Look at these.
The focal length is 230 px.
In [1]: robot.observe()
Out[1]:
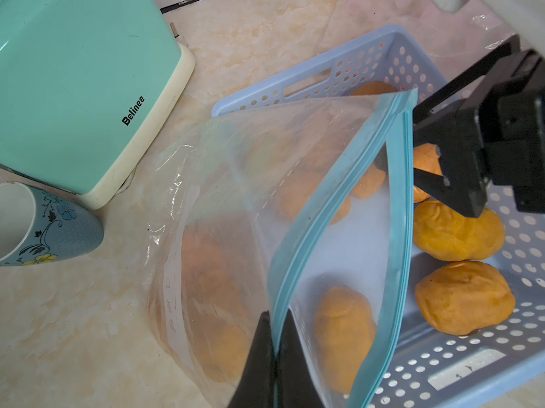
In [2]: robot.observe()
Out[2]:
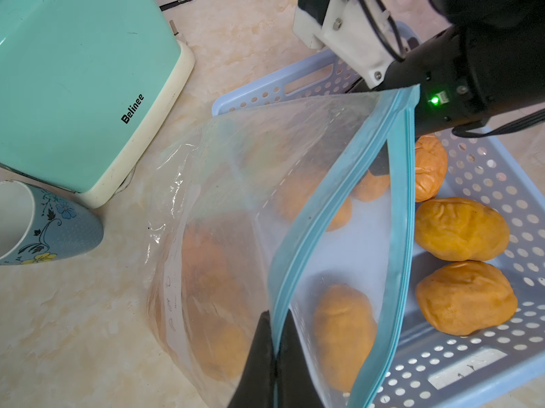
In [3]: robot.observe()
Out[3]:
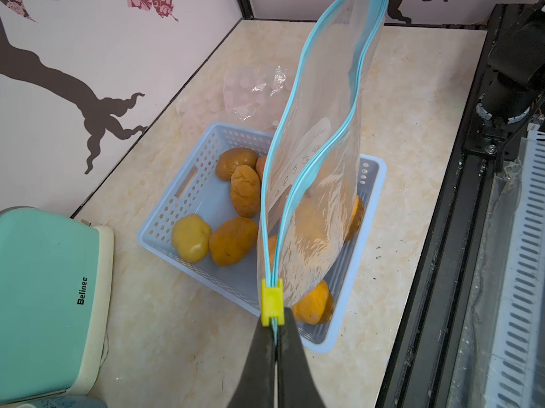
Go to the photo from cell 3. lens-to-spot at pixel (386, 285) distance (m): 0.338
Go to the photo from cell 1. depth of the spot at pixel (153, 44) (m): 0.293
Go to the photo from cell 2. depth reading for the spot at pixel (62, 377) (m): 0.287
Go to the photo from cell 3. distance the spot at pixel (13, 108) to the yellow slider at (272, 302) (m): 0.666
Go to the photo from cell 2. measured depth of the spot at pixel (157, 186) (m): 0.329
